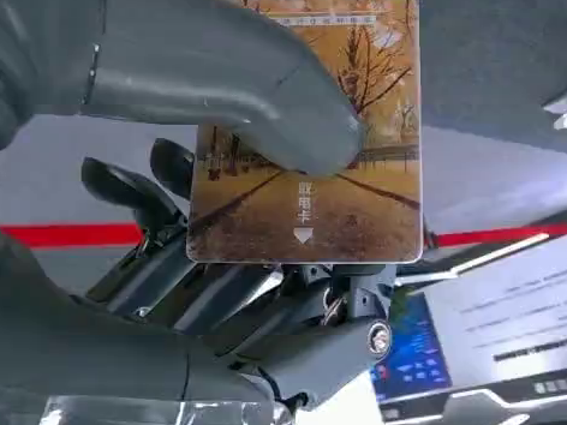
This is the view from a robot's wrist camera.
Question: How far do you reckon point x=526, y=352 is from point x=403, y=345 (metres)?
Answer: They're about 1.28 meters apart.

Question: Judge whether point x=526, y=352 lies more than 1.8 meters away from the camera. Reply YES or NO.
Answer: YES

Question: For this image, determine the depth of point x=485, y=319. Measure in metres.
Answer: Roughly 4.77 meters from the viewpoint.

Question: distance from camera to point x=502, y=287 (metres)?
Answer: Close to 4.73 meters.

